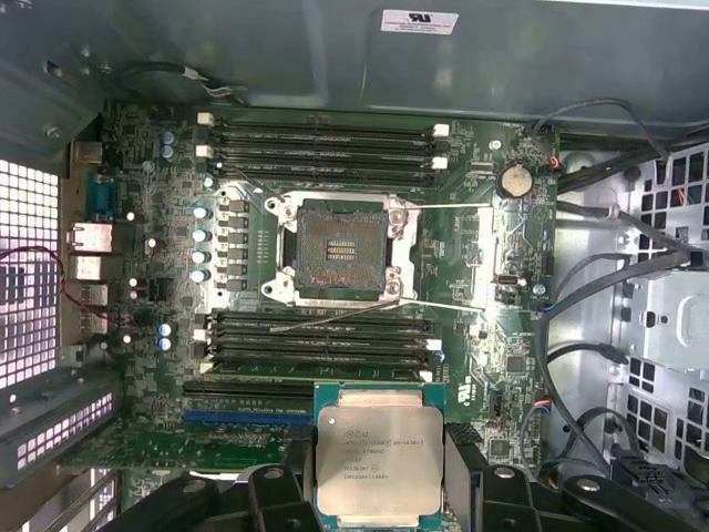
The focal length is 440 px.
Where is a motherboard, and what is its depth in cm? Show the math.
Position in the image: (296, 249)
Edge pixels: (82, 291), (544, 308)
Size in the image = √((544 − 82)² + (308 − 291)²) = 462 px
Actual size ≈ 29.7 cm
Depth = focal length × actual size / size in the image = 440 × 29.7 / 462 = 28.3 cm
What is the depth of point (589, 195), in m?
0.315
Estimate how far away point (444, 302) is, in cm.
29.7
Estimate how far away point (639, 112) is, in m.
0.271
